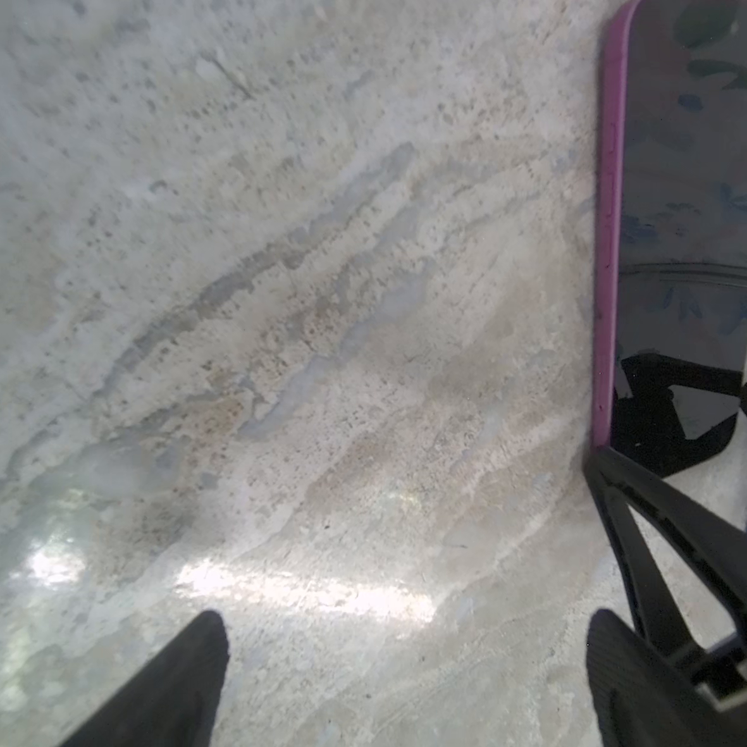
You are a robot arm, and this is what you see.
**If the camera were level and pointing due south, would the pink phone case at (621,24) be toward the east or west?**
West

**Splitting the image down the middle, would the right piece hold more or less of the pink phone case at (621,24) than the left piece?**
More

